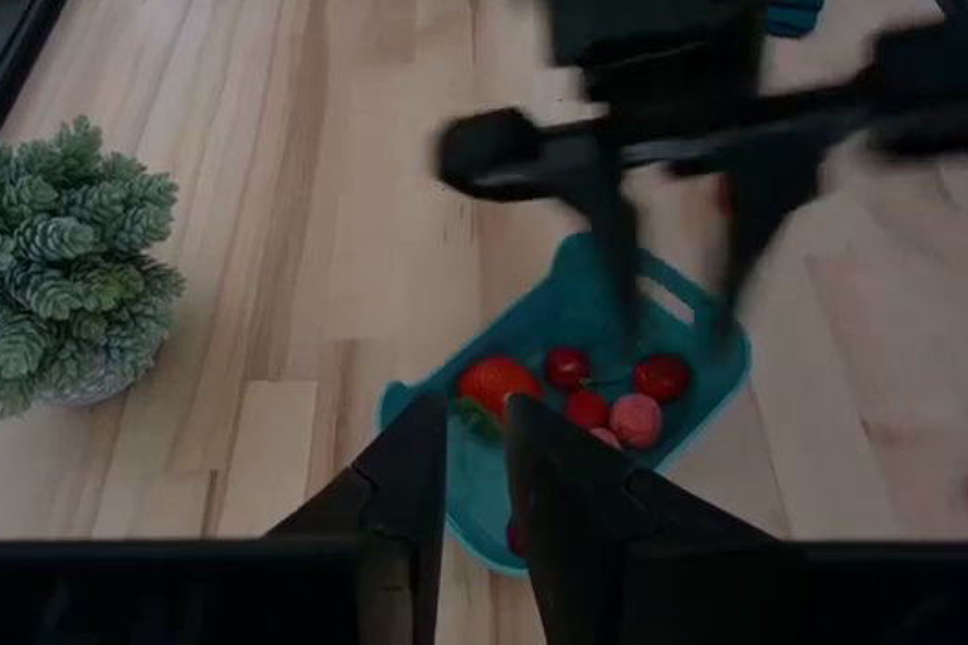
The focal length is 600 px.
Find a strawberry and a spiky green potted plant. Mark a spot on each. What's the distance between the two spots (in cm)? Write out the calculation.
Strawberry: pixel (507, 377), depth ≈ 28.4 cm
Spiky green potted plant: pixel (17, 298), depth ≈ 25.0 cm
Gap in the image plane ≈ 21.6 cm
Depth gap = 28.4 - 25.0 = 3.4 cm
Straight-line distance = sqrt(gap in the image plane^2 + depth gap^2) = sqrt(21.6^2 + 3.4^2) = 21.9 cm
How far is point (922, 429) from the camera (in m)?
0.285
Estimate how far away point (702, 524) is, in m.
0.061
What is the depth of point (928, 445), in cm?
28.1
